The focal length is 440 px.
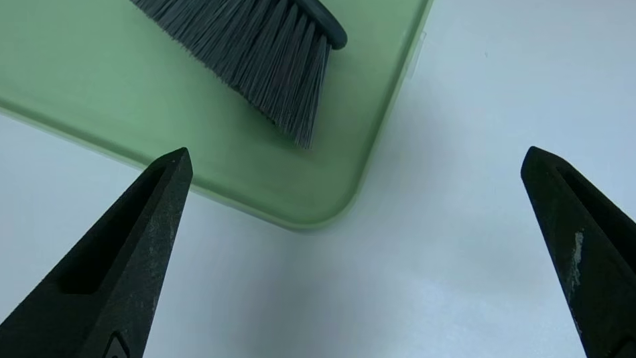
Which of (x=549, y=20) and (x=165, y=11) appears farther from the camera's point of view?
(x=549, y=20)

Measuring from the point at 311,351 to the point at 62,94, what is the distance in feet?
0.76

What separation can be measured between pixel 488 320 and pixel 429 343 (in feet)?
0.12

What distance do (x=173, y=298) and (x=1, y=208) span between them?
0.438 ft

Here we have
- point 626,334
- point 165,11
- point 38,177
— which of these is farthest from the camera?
point 38,177

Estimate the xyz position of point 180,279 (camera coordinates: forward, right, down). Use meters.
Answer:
(0.268, -0.085, 0.062)

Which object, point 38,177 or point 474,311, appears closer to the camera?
point 474,311

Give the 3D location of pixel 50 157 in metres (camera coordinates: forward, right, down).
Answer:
(0.285, -0.176, -0.014)

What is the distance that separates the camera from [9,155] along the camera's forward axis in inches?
11.35

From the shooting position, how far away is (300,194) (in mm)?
263

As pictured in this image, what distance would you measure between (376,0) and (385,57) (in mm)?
37

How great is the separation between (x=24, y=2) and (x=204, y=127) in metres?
0.16

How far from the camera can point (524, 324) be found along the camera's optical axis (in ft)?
0.80

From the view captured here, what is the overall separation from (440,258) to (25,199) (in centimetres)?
26.7

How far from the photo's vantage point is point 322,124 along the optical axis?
0.27 meters

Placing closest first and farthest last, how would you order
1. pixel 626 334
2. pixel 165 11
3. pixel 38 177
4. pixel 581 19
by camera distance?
pixel 626 334 < pixel 165 11 < pixel 581 19 < pixel 38 177

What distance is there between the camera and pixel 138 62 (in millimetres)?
283

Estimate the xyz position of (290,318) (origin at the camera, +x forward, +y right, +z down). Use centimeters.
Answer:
(25.8, -1.6, 8.3)

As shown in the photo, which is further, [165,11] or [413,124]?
[413,124]

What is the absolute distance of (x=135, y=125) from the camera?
27.9 centimetres

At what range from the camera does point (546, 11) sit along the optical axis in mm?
262

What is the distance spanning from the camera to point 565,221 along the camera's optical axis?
95mm

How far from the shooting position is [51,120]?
28.5 centimetres
